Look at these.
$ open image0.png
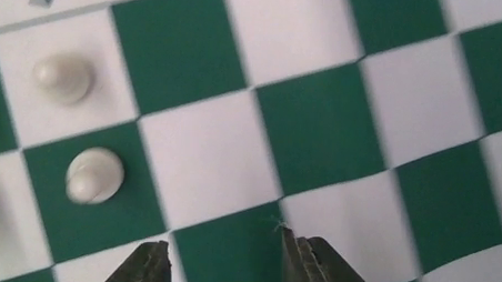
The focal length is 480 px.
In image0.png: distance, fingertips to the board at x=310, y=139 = 6.8 cm
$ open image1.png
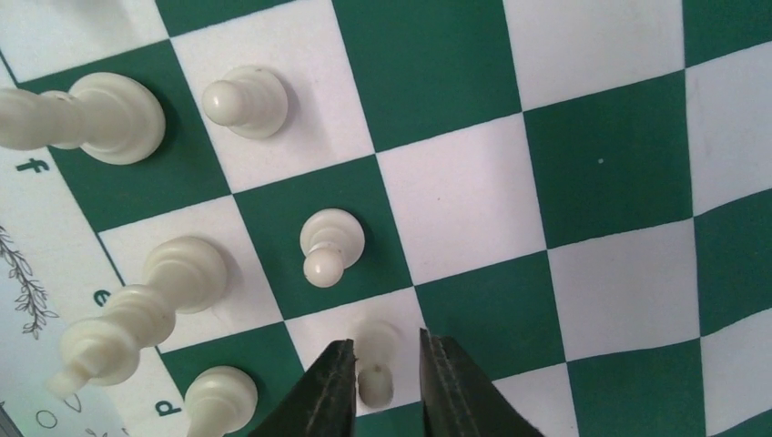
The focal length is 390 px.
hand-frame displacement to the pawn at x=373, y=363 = 0.5 cm to the left / 0.1 cm down / 0.0 cm forward
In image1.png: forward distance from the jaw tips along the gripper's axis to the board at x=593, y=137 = 2.5 cm
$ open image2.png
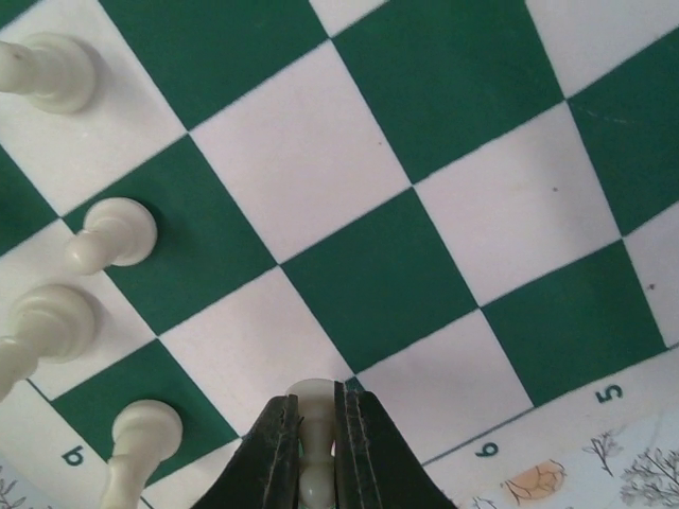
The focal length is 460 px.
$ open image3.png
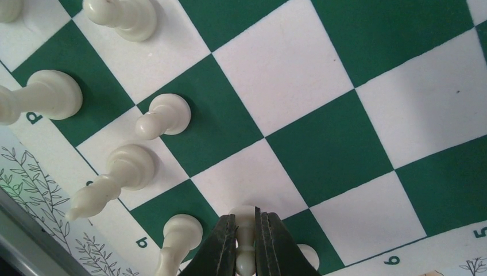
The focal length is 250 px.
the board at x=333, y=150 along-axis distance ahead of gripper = 1.4 cm
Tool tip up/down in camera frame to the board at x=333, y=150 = up
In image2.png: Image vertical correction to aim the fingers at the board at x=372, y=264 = up
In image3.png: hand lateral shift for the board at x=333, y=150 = 3.2 cm to the right
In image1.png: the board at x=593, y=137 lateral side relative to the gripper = right
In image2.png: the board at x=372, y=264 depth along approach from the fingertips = 3.0 cm
